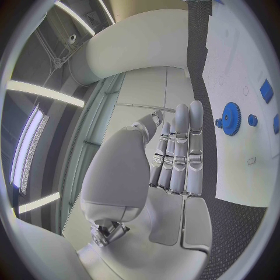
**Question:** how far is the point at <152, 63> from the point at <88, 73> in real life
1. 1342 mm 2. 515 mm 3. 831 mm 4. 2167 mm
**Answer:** 1.

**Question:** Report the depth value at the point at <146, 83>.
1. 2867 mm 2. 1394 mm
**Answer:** 2.

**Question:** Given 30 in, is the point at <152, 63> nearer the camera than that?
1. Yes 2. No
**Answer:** 2.

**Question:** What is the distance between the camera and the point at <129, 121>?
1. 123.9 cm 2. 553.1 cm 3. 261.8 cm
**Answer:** 1.

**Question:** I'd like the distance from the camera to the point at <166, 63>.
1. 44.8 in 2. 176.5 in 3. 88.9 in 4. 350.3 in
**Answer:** 1.

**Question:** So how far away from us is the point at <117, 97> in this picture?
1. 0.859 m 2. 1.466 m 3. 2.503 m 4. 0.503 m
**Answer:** 2.

